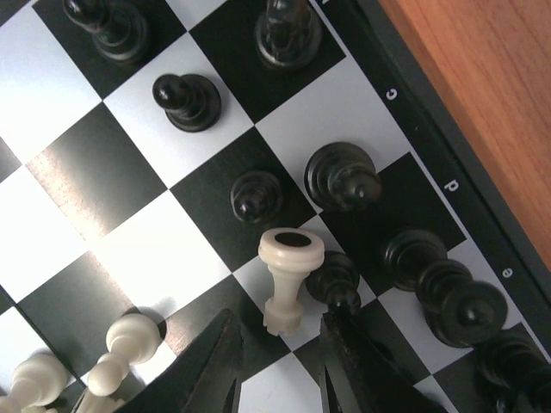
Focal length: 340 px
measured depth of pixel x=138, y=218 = 4.0 inches
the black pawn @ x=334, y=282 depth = 3.4 inches
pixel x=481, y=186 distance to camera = 3.8 inches
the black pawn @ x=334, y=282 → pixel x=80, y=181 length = 3.1 inches
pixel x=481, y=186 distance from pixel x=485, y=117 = 1.1 inches
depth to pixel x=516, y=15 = 4.1 inches
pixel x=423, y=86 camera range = 3.7 inches
